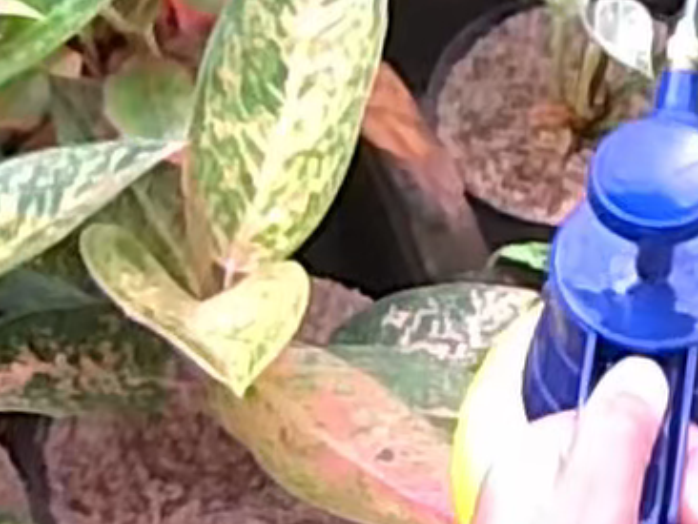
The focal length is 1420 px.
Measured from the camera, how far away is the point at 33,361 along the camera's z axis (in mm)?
683

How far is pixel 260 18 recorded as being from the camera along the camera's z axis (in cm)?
71.3

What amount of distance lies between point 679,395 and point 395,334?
1.322ft

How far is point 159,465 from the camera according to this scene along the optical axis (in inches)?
31.58

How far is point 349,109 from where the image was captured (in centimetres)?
69.6

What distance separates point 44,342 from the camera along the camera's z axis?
686 mm

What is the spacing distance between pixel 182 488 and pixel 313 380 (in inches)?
6.22

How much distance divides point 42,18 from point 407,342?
0.797 ft

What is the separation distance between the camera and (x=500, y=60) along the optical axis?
0.86 metres

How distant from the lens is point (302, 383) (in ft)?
2.21

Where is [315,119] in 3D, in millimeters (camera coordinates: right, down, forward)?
(-16, -71, 711)

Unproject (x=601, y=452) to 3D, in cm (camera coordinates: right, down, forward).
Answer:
(5.9, 4.4, 32.9)

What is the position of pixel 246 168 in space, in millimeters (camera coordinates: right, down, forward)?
(-49, -46, 706)

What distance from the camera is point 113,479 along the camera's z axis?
0.80 meters

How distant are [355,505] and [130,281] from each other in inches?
5.47

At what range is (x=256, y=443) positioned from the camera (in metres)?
0.64
